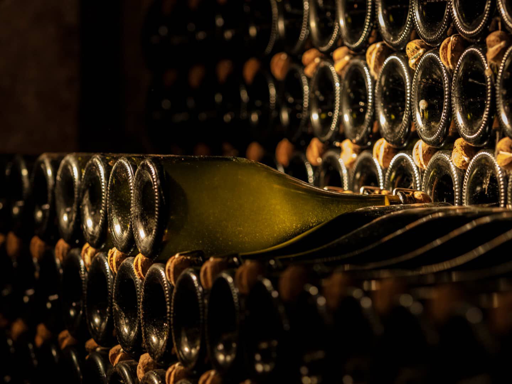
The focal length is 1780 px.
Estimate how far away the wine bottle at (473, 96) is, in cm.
146.8
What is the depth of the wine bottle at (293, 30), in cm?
177.1
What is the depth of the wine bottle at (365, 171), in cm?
163.1
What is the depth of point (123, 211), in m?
1.458
